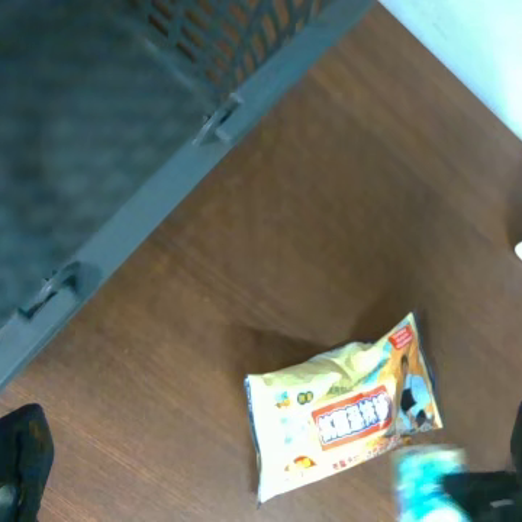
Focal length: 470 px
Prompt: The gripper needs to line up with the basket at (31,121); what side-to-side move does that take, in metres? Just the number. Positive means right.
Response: -0.233

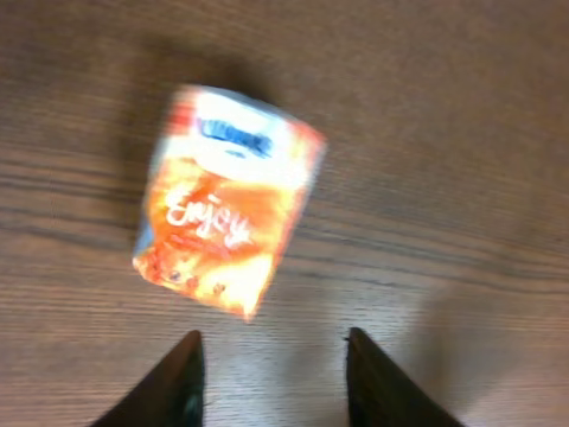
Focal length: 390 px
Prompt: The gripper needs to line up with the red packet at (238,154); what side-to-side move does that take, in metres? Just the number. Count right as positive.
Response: -0.014

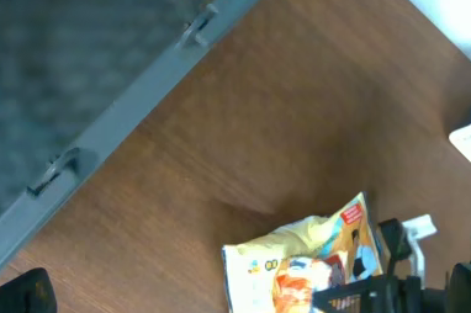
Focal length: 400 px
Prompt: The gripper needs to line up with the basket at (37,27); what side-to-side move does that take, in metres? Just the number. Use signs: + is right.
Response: -0.233

